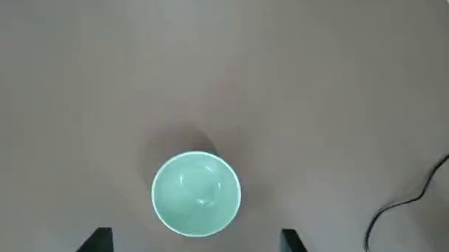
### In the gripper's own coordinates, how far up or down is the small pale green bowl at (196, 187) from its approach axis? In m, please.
down: 0.053 meters

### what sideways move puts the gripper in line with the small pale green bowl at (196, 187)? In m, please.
left: 0.022 meters

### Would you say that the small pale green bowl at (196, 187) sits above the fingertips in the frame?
yes

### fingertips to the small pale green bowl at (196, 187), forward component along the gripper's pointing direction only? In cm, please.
26.5 centimeters

